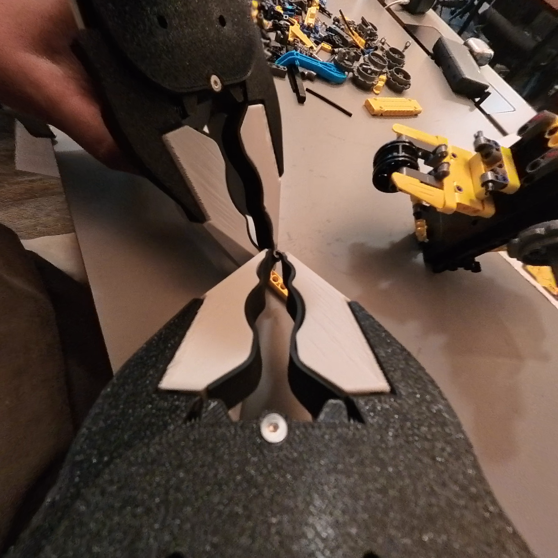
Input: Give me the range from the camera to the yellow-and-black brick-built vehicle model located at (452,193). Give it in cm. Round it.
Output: around 16 centimetres
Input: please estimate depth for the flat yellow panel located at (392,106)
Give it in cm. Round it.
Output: around 31 centimetres
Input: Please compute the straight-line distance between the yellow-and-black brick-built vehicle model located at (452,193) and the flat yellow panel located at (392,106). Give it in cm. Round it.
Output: around 23 centimetres
